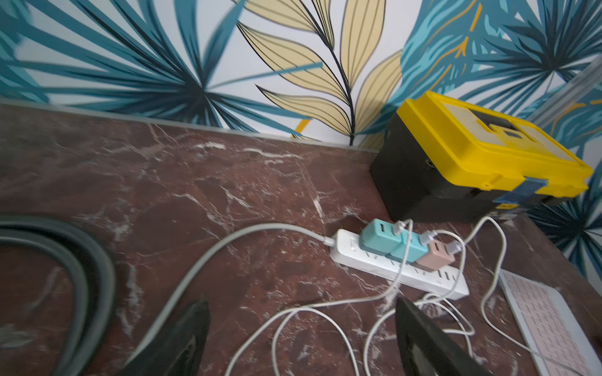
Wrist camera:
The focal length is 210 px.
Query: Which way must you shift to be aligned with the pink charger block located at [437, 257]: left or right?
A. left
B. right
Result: B. right
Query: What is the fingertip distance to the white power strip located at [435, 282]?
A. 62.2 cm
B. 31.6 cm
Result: B. 31.6 cm
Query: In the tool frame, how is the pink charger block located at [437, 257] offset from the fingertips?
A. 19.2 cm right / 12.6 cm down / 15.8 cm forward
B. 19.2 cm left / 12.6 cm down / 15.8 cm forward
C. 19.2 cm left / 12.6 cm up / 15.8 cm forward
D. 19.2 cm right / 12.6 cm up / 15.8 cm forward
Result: A. 19.2 cm right / 12.6 cm down / 15.8 cm forward
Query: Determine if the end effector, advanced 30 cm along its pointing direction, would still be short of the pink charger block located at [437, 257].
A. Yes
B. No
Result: B. No
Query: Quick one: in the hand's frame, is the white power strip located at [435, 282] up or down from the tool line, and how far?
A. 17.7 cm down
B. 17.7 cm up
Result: A. 17.7 cm down
